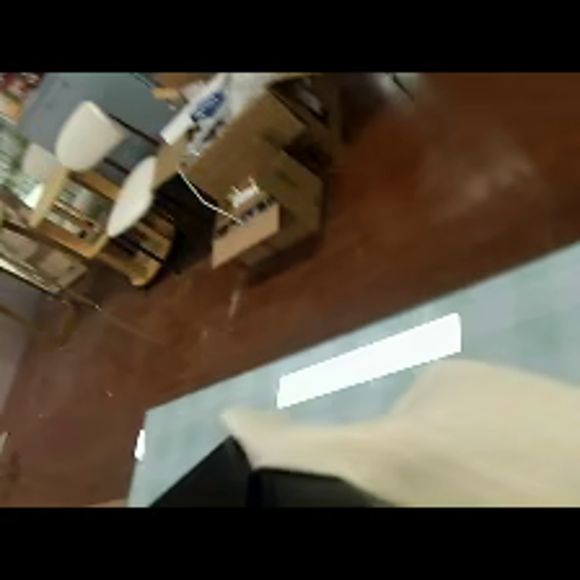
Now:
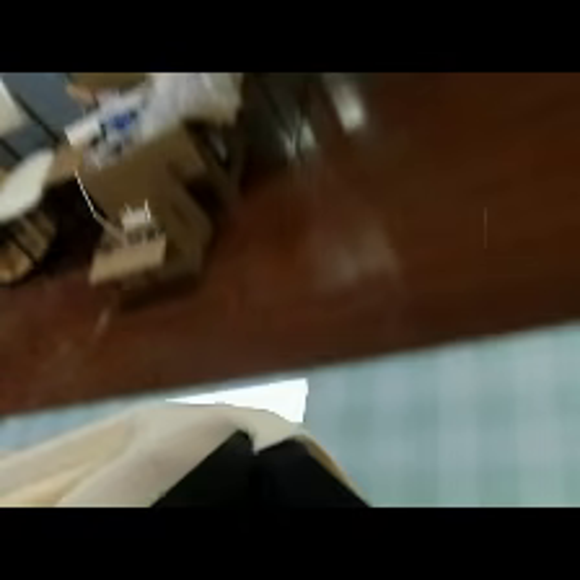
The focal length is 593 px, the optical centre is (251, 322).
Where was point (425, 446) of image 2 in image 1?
out of view
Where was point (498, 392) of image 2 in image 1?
out of view
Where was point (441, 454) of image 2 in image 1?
out of view
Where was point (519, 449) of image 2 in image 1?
out of view
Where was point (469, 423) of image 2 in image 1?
out of view
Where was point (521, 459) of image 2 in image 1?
out of view
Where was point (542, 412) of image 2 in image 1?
out of view
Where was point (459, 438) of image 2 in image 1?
out of view
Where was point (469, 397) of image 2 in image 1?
out of view
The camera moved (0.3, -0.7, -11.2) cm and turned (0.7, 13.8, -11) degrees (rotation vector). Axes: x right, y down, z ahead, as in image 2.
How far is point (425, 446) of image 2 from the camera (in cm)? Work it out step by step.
Same point in image 1: out of view, so can't triangulate
Depth ≈ 59.6 cm
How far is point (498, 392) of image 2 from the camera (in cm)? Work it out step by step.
Same point in image 1: out of view, so can't triangulate
Depth ≈ 58.4 cm
